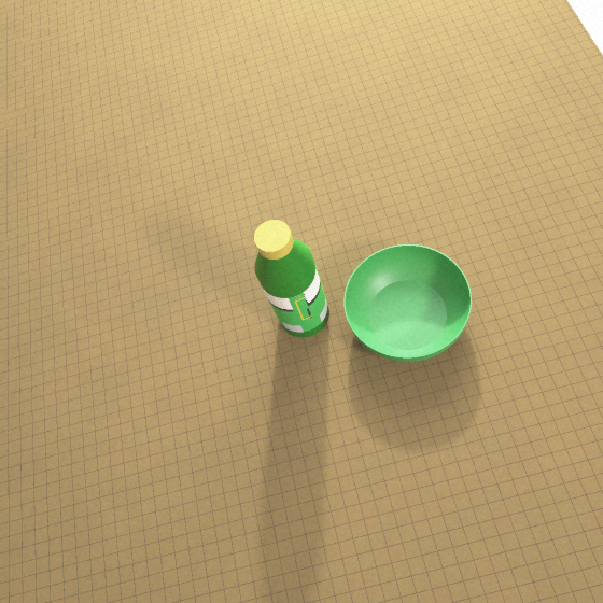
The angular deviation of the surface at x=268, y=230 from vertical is 90 deg.
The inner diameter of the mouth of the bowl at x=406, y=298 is 11.6 centimetres.
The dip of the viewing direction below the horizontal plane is 63 deg.
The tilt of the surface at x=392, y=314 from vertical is 90 deg.
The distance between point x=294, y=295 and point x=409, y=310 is 13.7 centimetres.
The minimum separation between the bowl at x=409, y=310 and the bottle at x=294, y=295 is 1.9 centimetres.
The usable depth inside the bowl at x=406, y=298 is 3.6 centimetres.
